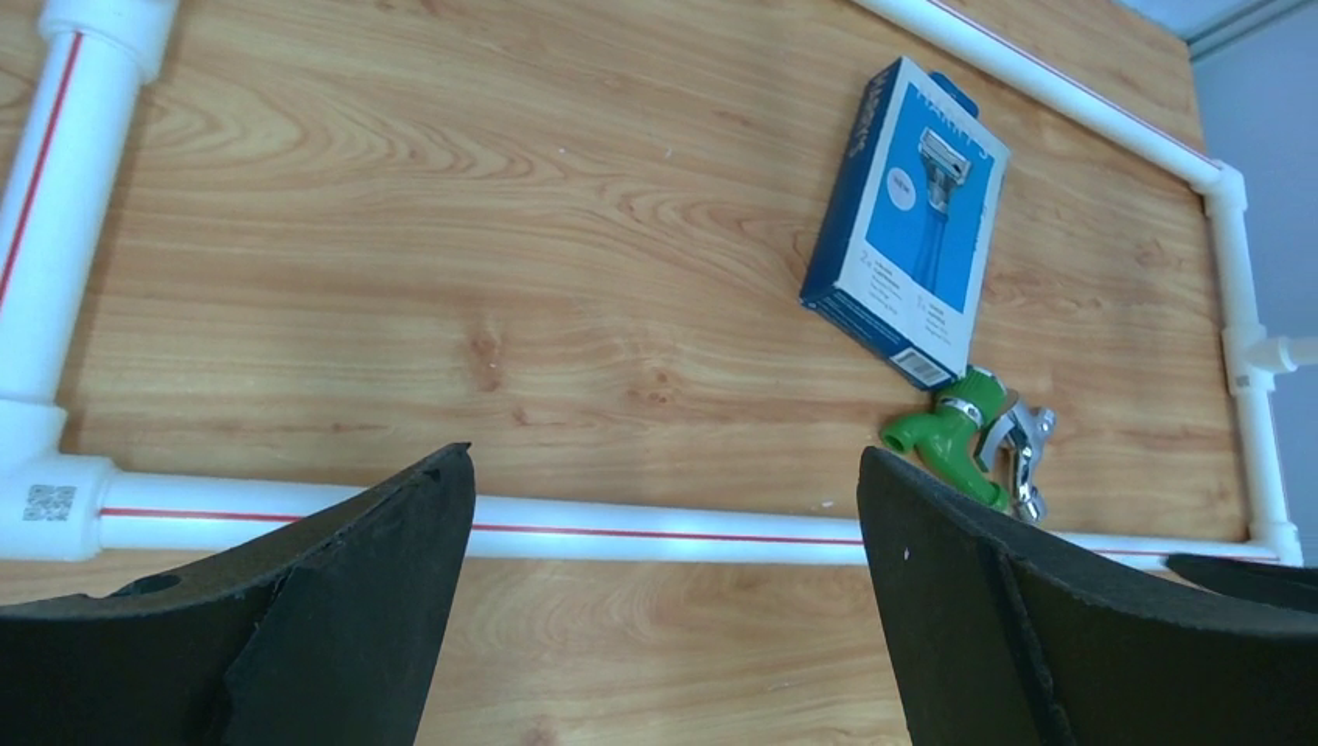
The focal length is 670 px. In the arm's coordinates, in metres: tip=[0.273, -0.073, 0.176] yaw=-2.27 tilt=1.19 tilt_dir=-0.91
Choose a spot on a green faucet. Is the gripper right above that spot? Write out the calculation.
Green faucet: pixel (936, 434)
Where the gripper would land: (498, 497)
Offset right in the picture ~ 0.265 m
Offset up in the picture ~ 0.049 m
Picture right, in the arm's axes = (cos(yaw), sin(yaw)) = (cos(-2.27), sin(-2.27)) = (-0.644, -0.765)
Picture up, in the arm's axes = (-sin(yaw), cos(yaw)) = (0.765, -0.644)
Move = offset right * picture right + offset up * picture up = 0.265 * (-0.644, -0.765) + 0.049 * (0.765, -0.644) = (-0.133, -0.234) m
New position = tip + move = (0.273, -0.073) + (-0.133, -0.234) = (0.140, -0.307) m
Length of the move = sqrt((-0.133)**2 + (-0.234)**2) = 0.269 m
Lined up (within 0.02 m)? 0.269 >= 0.02, so no
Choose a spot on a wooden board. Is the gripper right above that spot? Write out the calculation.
Wooden board: pixel (468, 209)
Where the gripper would land: (498, 497)
Offset right in the picture ~ -0.020 m
Offset up in the picture ~ 0.134 m
Picture right, in the arm's axes = (cos(yaw), sin(yaw)) = (cos(-2.27), sin(-2.27)) = (-0.644, -0.765)
Picture up, in the arm's axes = (-sin(yaw), cos(yaw)) = (0.765, -0.644)
Move = offset right * picture right + offset up * picture up = -0.020 * (-0.644, -0.765) + 0.134 * (0.765, -0.644) = (0.115, -0.071) m
New position = tip + move = (0.273, -0.073) + (0.115, -0.071) = (0.388, -0.144) m
Length of the move = sqrt(0.115**2 + (-0.071)**2) = 0.135 m
Lined up (within 0.02 m)? 0.135 >= 0.02, so no
